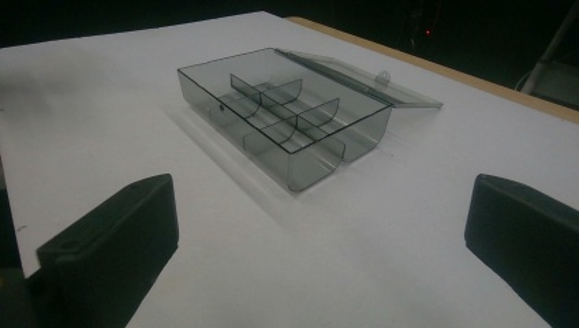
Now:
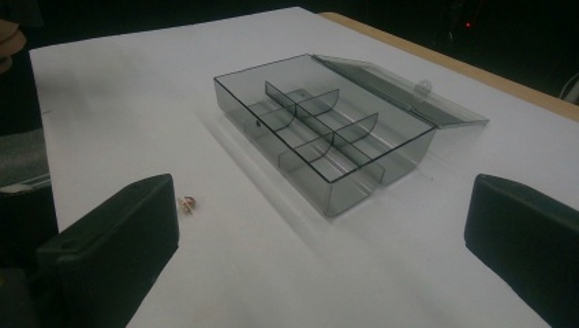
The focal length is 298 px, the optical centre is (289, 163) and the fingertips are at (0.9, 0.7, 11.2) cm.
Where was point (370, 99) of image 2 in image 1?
[331, 85]
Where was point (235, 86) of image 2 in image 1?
[200, 78]
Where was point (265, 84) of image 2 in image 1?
[230, 76]
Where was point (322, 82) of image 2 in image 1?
[286, 74]
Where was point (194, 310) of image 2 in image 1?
[160, 284]
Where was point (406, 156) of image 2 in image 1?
[365, 134]
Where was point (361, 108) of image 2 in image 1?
[324, 98]
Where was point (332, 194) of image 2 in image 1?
[294, 166]
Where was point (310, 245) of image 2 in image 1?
[276, 218]
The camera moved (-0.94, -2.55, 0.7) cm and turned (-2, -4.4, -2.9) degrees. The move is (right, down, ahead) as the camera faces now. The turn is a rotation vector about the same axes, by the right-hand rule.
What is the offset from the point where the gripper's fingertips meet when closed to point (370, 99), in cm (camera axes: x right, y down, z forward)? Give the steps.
Match in image 1: (331, 85)
Lens distortion: small
With the camera's turn undone = (331, 85) rotated by (2, 4.4, 2.9) degrees = (359, 75)
Shift in y = 75 - 99 = -24 px
Pixels from centre = 75 - 163 = -88 px
Depth = (focal length × move down - pixels from centre × move ahead) / shift = (298 × (-2.55) - (-88) × 0.7) / (-24) = (-759.9 - (-61.6)) / (-24) = -698.3 / (-24) = 29.1 cm
Right of the camera = (x - centre x) × depth / focal length = (370 - 289) × 29.1 / 298 = 7.9 cm
Down from the camera = (y - centre y) × depth / focal length = (99 - 163) × 29.1 / 298 = -6.2 cm
Offset = (right, down, depth) - fingertips = (7.9, -6.2, 29.1) - (0.9, 0.7, 11.2) = (7.0, -6.9, 17.9) cm
If I closed now, would that point be between the fingertips? no
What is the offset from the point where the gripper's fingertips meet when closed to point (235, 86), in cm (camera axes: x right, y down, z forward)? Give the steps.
Match in image 1: (200, 78)
Lens distortion: small
With the camera's turn undone = (200, 78) rotated by (2, 4.4, 2.9) degrees = (228, 65)
Shift in y = 65 - 86 = -21 px
Pixels from centre = 65 - 163 = -98 px
Depth = (focal length × move down - pixels from centre × move ahead) / shift = (298 × (-2.55) - (-98) × 0.7) / (-21) = (-759.9 - (-68.6)) / (-21) = -691.3 / (-21) = 32.9 cm
Right of the camera = (x - centre x) × depth / focal length = (235 - 289) × 32.9 / 298 = -6.0 cm
Down from the camera = (y - centre y) × depth / focal length = (86 - 163) × 32.9 / 298 = -8.5 cm
Offset = (right, down, depth) - fingertips = (-6.0, -8.5, 32.9) - (0.9, 0.7, 11.2) = (-6.9, -9.2, 21.7) cm
If I closed now, would that point be between the fingertips? no
